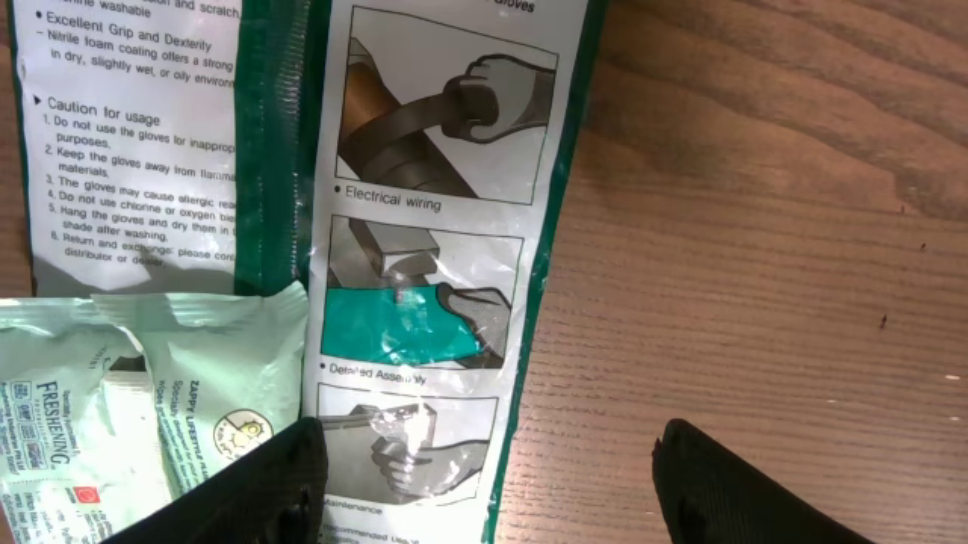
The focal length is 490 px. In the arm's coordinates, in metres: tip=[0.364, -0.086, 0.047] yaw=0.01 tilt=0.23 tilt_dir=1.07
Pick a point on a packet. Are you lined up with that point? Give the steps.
Packet: at (82, 473)
Where the gripper would land: (467, 354)
Error right in the image ~ -0.092 m
Error up in the image ~ -0.020 m
Image right, in the arm's axes = (cos(yaw), sin(yaw)) = (cos(0.01), sin(0.01)) = (1.000, 0.010)
Image up, in the arm's axes = (-sin(yaw), cos(yaw)) = (-0.010, 1.000)
Move = error right * image right + error up * image up = -0.092 * (1.000, 0.010) + (-0.020) * (-0.010, 1.000) = (-0.092, -0.021) m
Goal = tip + move = (0.364, -0.086) + (-0.092, -0.021) = (0.272, -0.107) m
Length of the move = sqrt((-0.092)**2 + (-0.021)**2) = 0.094 m
Lined up (within 0.02 m)? 0.094 >= 0.02, so no
